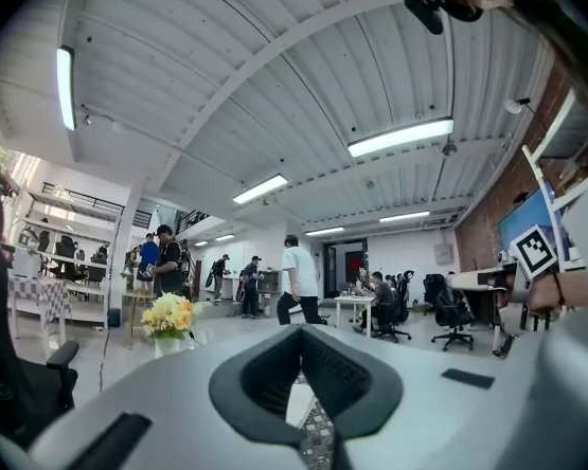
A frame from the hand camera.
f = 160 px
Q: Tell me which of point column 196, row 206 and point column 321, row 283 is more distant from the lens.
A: point column 321, row 283
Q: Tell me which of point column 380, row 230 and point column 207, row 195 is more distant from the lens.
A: point column 380, row 230
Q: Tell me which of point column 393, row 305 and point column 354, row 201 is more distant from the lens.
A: point column 354, row 201
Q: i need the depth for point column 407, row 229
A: 4.50 m
